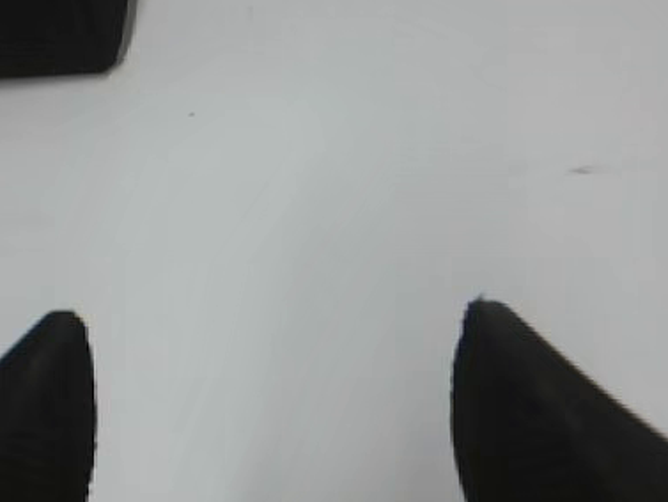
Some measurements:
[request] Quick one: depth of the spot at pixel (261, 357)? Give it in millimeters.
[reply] 337 millimeters.
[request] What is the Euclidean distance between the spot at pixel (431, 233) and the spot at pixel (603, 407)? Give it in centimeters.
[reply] 26.8 centimeters.
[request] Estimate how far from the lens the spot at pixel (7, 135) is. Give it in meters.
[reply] 0.374 meters.
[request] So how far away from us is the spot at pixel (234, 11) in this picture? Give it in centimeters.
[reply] 40.6 centimeters.
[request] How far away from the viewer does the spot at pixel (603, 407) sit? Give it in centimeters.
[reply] 9.4 centimeters.
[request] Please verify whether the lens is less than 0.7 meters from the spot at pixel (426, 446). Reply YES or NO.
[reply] YES.
